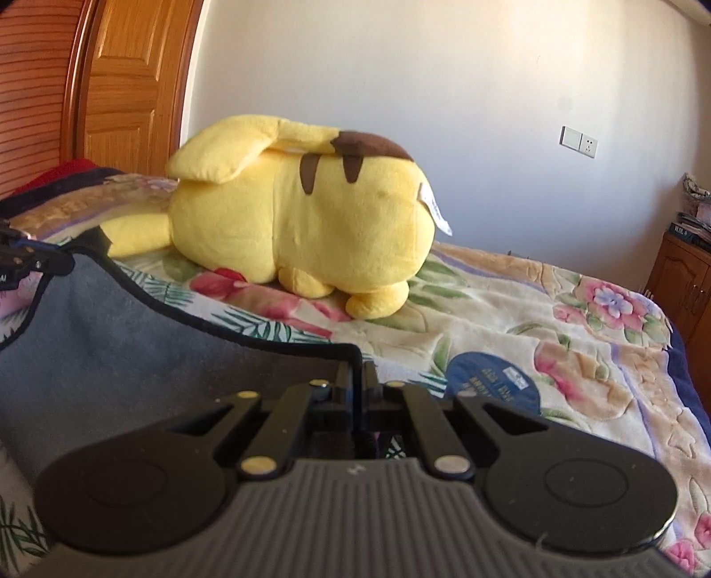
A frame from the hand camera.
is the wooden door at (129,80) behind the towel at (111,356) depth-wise Yes.
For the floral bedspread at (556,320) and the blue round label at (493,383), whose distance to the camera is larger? The floral bedspread.
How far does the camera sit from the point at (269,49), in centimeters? 121.9 centimeters.
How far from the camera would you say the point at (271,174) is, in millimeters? 396 millimeters.
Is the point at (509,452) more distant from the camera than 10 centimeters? No.
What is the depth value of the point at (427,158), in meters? 1.267 meters.
